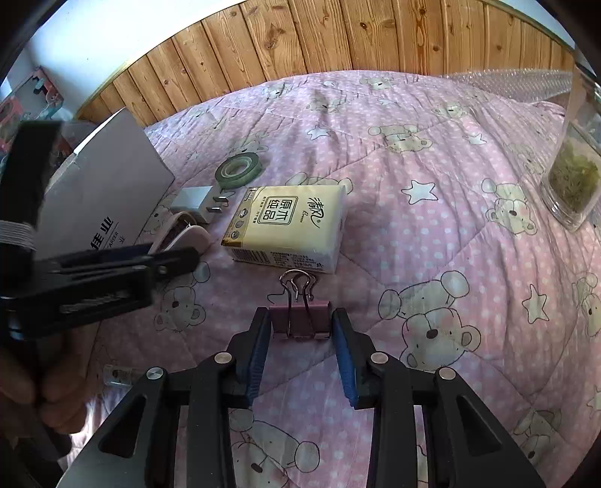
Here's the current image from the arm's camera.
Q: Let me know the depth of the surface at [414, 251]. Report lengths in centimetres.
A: 13.5 cm
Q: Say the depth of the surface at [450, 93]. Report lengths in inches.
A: 9.6 in
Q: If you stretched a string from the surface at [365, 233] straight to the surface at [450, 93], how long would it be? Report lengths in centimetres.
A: 33.1 cm
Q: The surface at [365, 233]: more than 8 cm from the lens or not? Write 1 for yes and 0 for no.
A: 1
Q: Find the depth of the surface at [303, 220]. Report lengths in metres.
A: 0.136 m
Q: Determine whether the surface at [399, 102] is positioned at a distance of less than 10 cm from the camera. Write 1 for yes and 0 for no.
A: 0
